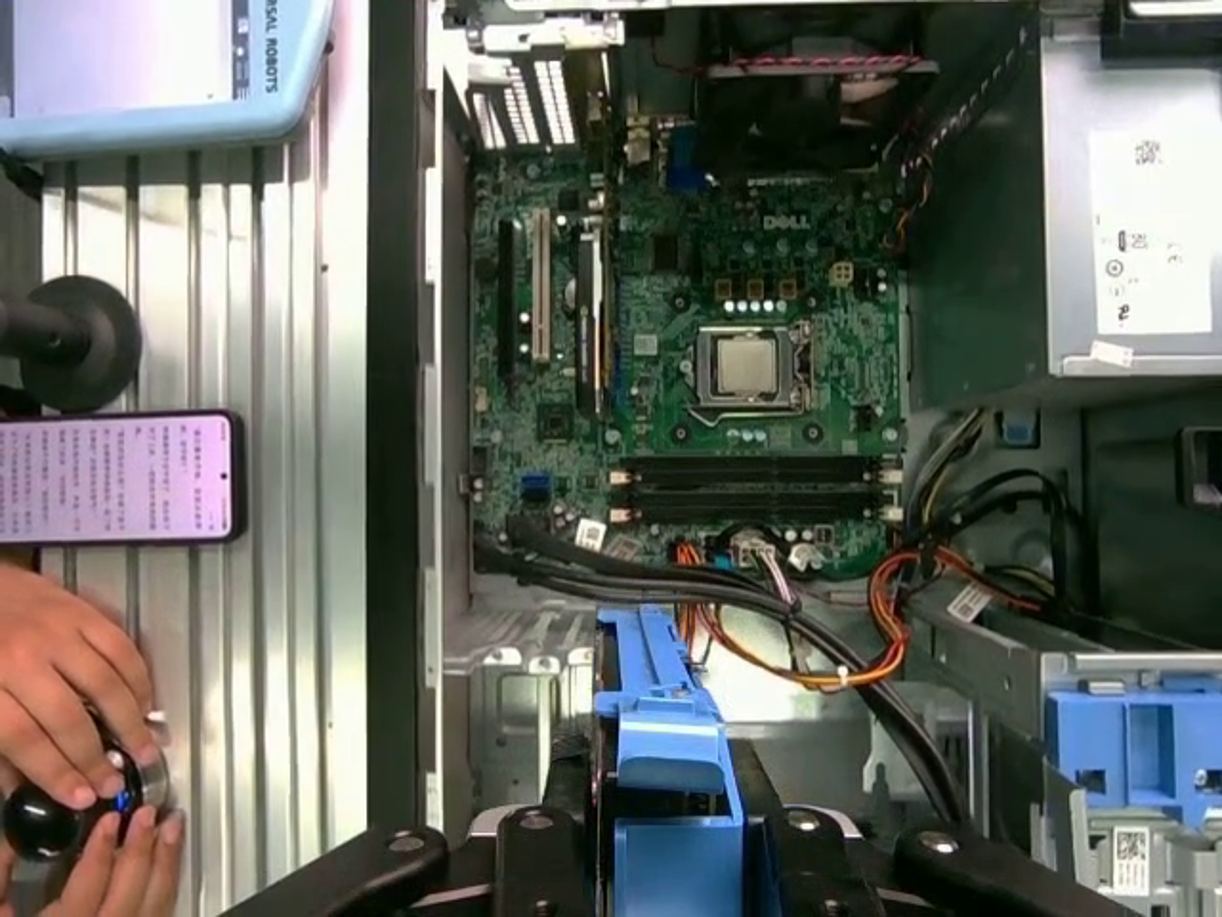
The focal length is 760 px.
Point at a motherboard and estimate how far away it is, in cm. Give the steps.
Position in the image: (690, 373)
Edges: (473, 350), (902, 376)
Span in pixels = √((902 - 473)² + (376 - 350)²) = 430 px
Physical span ≈ 24.4 cm
Depth = focal length × physical span / span in pixels = 760 × 24.4 / 430 = 43.1 cm
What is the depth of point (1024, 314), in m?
0.303
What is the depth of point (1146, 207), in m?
0.285
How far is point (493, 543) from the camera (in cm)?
42.6
